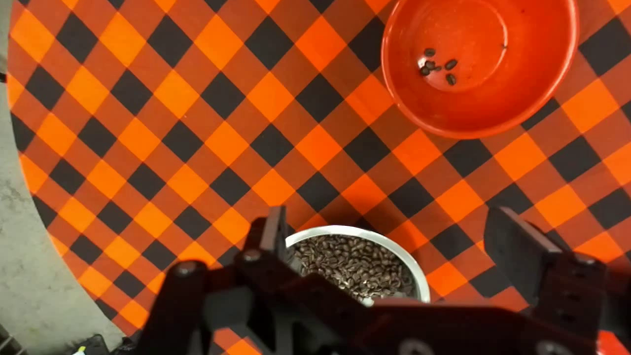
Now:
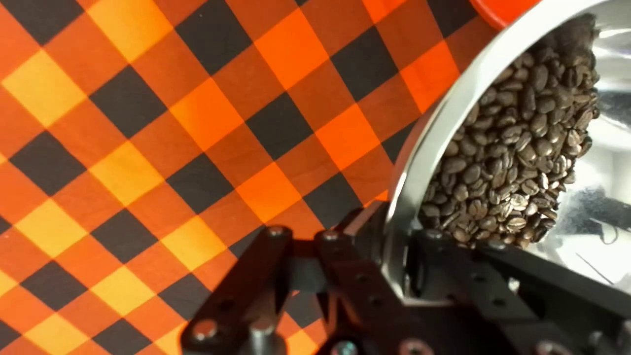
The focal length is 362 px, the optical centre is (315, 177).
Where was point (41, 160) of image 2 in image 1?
[188, 219]
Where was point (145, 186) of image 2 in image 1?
[243, 230]
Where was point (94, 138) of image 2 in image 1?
[214, 206]
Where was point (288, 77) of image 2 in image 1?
[318, 161]
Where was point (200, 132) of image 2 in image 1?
[270, 197]
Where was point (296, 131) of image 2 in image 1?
[328, 192]
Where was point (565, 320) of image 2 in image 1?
on the gripper
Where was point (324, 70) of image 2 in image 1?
[339, 154]
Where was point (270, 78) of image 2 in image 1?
[307, 162]
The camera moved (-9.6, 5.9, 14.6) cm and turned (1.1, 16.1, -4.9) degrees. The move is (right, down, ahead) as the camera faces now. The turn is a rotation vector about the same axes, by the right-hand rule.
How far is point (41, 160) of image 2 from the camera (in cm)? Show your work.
Match in image 1: (188, 219)
Lens distortion: small
Corrected for the turn = (188, 219) rotated by (-1.1, -16.1, 4.9) degrees = (53, 216)
Disparity in y = 216 - 160 = 56 px
Pixels from centre = 216 - 177 = 39 px
Depth = (focal length × move down - pixels from centre × move ahead) / disparity = (362 × 5.9 - 39 × 14.6) / 56 = (2135.8 - 569.4) / 56 = 1566.4 / 56 = 28.0 cm
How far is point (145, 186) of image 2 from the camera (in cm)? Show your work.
Match in image 1: (243, 230)
Lens distortion: small
Corrected for the turn = (243, 230) rotated by (-1.1, -16.1, 4.9) degrees = (122, 231)
Disparity in y = 231 - 186 = 45 px
Pixels from centre = 231 - 177 = 54 px
Depth = (focal length × move down - pixels from centre × move ahead) / disparity = (362 × 5.9 - 54 × 14.6) / 45 = (2135.8 - 788.4) / 45 = 1347.4 / 45 = 29.9 cm
